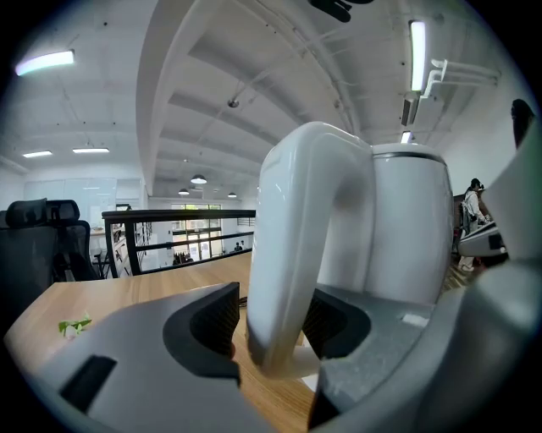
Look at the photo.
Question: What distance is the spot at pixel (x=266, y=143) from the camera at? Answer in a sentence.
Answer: The range from the camera to the spot at pixel (x=266, y=143) is 425.8 centimeters.

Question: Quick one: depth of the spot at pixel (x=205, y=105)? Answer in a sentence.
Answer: From the viewpoint of this photo, the spot at pixel (x=205, y=105) is 239.3 centimeters away.

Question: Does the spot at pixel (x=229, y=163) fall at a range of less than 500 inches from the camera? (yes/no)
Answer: Yes.

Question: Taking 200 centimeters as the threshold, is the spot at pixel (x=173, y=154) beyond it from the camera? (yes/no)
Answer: Yes.

